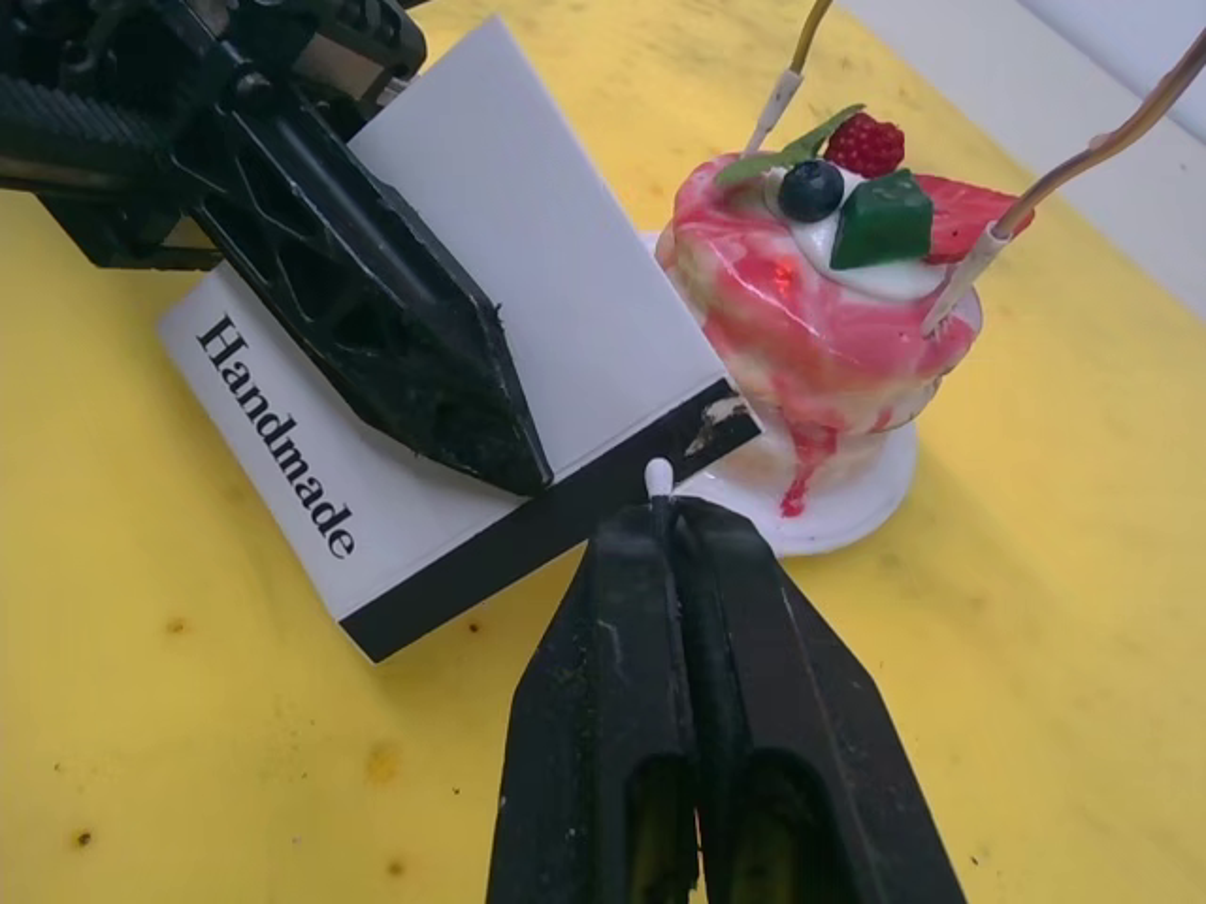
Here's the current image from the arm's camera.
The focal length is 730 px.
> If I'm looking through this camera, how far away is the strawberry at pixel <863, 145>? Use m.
0.174 metres
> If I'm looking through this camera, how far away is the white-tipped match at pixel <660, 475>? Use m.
0.109 metres
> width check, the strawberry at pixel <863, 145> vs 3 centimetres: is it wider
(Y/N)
N
